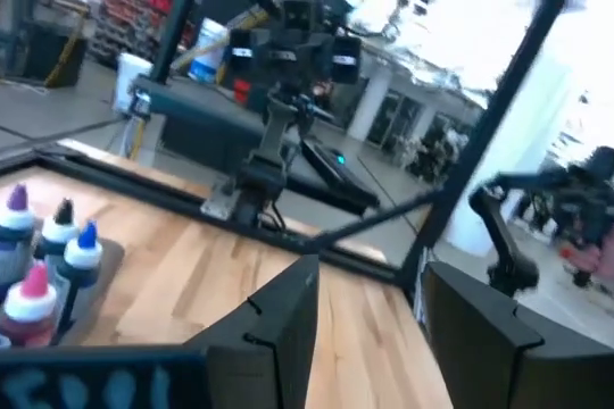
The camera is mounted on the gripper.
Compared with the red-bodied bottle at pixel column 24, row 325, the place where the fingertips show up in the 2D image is higher.
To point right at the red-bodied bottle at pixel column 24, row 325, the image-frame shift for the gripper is down.
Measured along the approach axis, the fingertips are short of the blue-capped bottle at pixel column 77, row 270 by 188 millimeters.
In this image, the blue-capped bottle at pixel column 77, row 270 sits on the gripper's left.
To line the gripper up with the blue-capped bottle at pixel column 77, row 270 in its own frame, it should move 243 millimeters left and 107 millimeters down.
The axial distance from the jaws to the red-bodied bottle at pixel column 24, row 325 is 122 millimeters.
